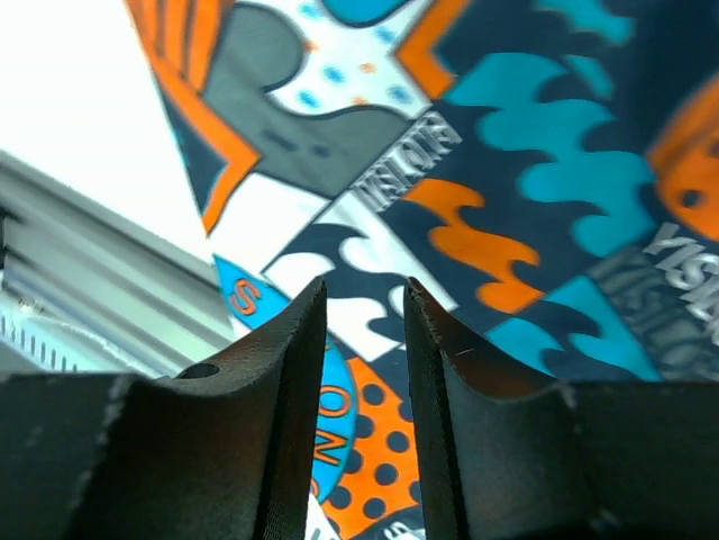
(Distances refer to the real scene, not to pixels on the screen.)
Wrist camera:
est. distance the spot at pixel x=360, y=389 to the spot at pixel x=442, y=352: 0.143 metres.
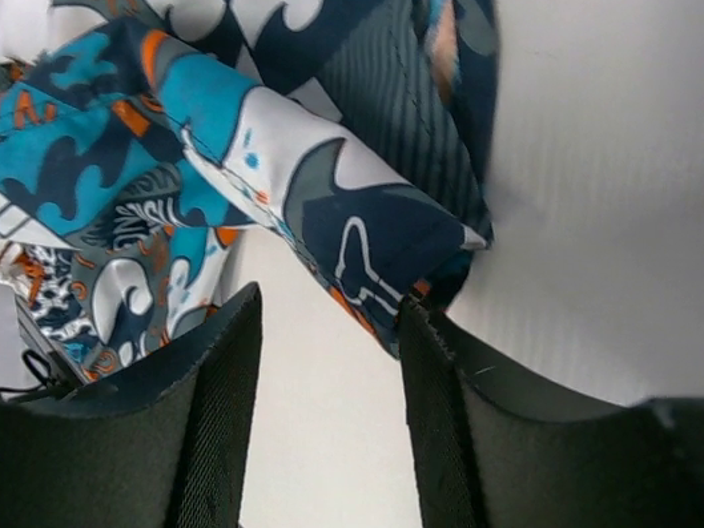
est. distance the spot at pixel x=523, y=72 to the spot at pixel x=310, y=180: 0.067 metres.
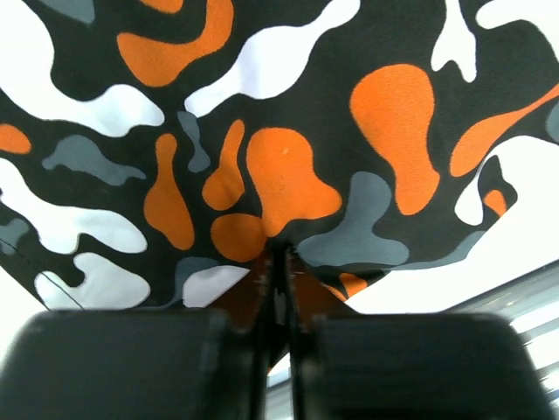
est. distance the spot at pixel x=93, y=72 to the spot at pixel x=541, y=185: 0.172 metres.
